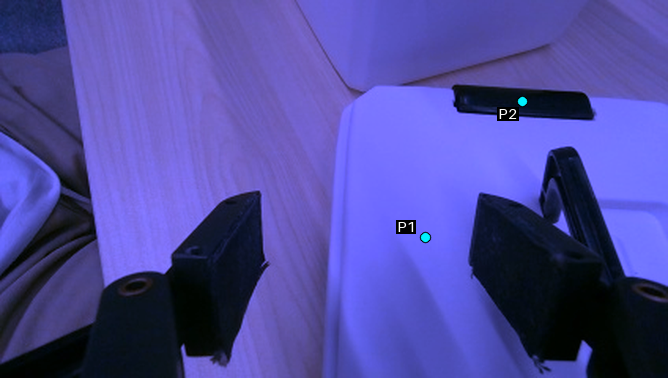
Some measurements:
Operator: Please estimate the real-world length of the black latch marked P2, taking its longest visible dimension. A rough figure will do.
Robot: 7 centimeters
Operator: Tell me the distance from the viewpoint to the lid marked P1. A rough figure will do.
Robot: 14 centimeters
